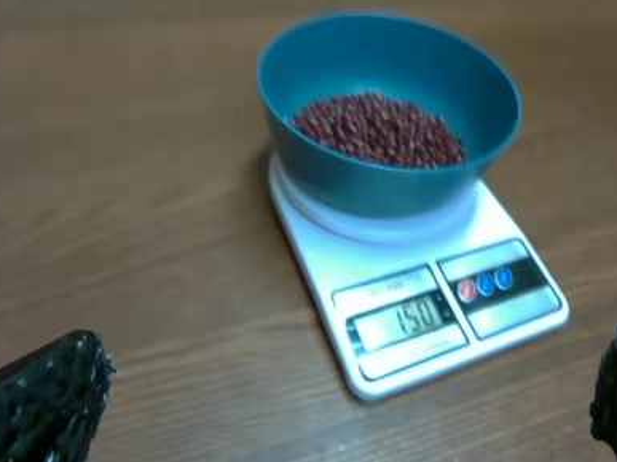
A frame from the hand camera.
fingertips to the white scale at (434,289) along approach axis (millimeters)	186
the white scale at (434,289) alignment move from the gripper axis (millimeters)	45 to the right, then 130 down
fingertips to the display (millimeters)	216
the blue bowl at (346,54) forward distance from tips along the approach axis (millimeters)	324
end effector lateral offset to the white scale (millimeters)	45 to the right
